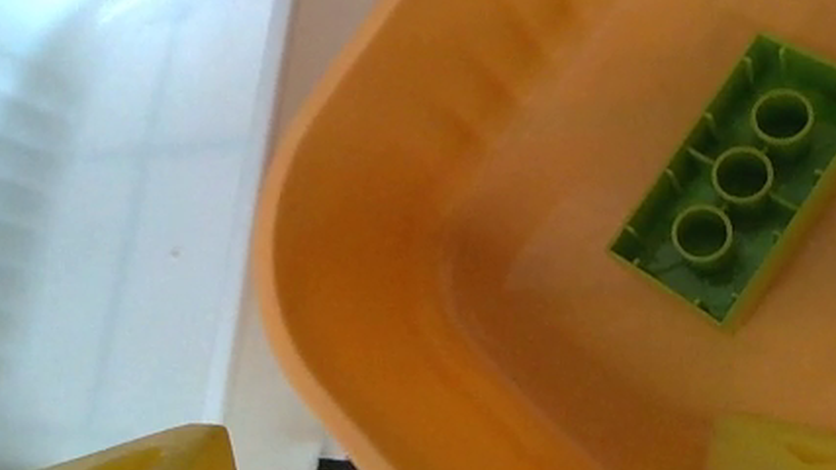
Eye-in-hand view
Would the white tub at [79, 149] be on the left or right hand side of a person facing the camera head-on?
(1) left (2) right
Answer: 2
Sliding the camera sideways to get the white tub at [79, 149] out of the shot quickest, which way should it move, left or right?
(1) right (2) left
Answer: 1
